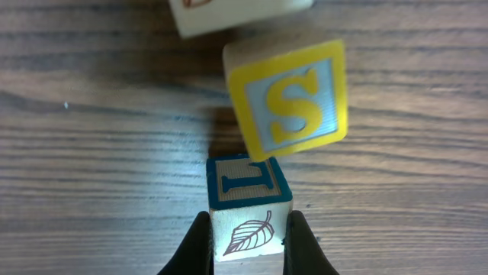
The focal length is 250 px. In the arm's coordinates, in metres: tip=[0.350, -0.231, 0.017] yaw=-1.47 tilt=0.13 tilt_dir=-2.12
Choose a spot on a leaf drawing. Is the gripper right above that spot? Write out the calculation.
Leaf drawing: pixel (253, 233)
Spot straight below the gripper: (242, 225)
Gap right in the picture ≈ 0.003 m
Gap up in the picture ≈ 0.006 m (measured in the arm's xy plane; from this camera angle, the point appears below the landing spot)
Picture right, in the arm's axes = (cos(yaw), sin(yaw)) = (cos(-1.47), sin(-1.47)) = (0.101, -0.995)
Picture up, in the arm's axes = (-sin(yaw), cos(yaw)) = (0.995, 0.101)
Move = gap right × picture right + gap up × picture up = 0.003 × (0.101, -0.995) + 0.006 × (0.995, 0.101) = (0.006, -0.002) m
New position = tip + move = (0.350, -0.231) + (0.006, -0.002) = (0.356, -0.233) m
Length of the move = √(0.006² + (-0.002)²) = 0.006 m
Lined up (within 0.02 m)? 0.006 < 0.02, so yes
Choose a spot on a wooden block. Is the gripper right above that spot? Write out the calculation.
Wooden block: pixel (249, 193)
Spot straight below the gripper: (242, 225)
Gap right in the picture ≈ 0.002 m
Gap up in the picture ≈ 0.018 m
Picture right, in the arm's axes = (cos(yaw), sin(yaw)) = (cos(-1.47), sin(-1.47)) = (0.101, -0.995)
Picture up, in the arm's axes = (-sin(yaw), cos(yaw)) = (0.995, 0.101)
Move = gap right × picture right + gap up × picture up = 0.002 × (0.101, -0.995) + 0.018 × (0.995, 0.101) = (0.018, 0.000) m
New position = tip + move = (0.350, -0.231) + (0.018, 0.000) = (0.368, -0.231) m
Length of the move = √(0.018² + 0.000²) = 0.018 m
Lined up (within 0.02 m)? 0.018 < 0.02, so yes
